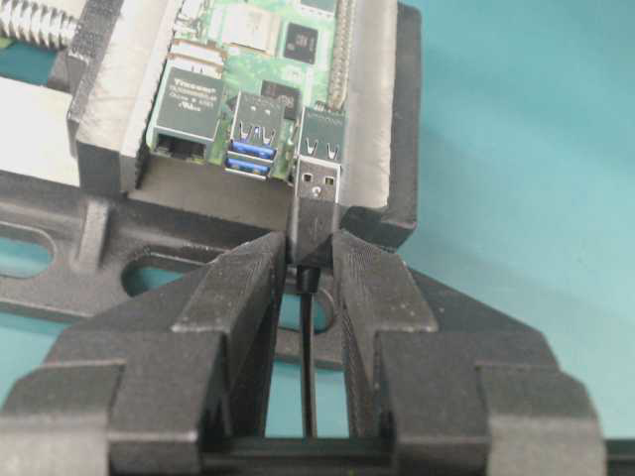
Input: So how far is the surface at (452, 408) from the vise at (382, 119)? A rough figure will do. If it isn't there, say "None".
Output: 16cm.
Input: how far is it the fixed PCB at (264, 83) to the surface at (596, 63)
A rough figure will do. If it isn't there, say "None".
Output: 26cm.
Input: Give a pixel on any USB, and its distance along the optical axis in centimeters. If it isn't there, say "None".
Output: (315, 203), 18cm
